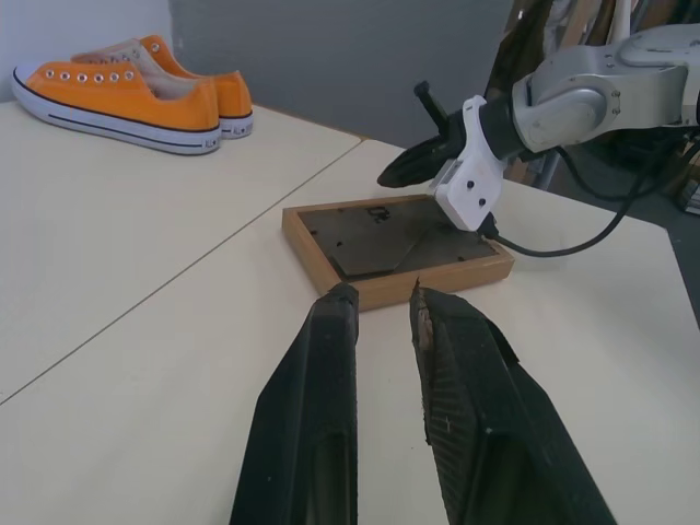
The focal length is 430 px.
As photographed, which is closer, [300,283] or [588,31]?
[300,283]

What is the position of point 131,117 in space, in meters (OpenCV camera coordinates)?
(-0.246, -0.169, 0.493)

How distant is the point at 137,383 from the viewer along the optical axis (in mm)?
243

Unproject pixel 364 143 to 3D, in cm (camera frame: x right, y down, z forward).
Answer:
(2.4, -17.2, 61.2)

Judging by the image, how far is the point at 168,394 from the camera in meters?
0.24

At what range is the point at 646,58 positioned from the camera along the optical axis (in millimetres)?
273

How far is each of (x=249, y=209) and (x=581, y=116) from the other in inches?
11.18

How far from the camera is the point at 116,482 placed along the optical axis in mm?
199

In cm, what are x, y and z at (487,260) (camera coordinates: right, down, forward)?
(11.2, -0.4, 35.0)

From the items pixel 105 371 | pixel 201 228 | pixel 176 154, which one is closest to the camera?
pixel 105 371

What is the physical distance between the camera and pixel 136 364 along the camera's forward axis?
252mm

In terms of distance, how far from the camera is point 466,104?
340 millimetres

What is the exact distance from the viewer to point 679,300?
397mm

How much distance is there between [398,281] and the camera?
314 mm

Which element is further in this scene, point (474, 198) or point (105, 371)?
point (474, 198)

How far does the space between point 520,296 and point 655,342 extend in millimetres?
108

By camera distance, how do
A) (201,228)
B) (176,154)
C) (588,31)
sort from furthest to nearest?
(588,31), (176,154), (201,228)

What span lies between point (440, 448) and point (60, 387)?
23.4 cm

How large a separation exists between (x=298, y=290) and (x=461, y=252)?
0.445 feet

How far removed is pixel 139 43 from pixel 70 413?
1.472 feet

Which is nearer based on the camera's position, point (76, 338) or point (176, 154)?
point (76, 338)

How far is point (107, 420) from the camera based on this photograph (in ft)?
0.73

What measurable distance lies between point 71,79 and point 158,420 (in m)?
0.46
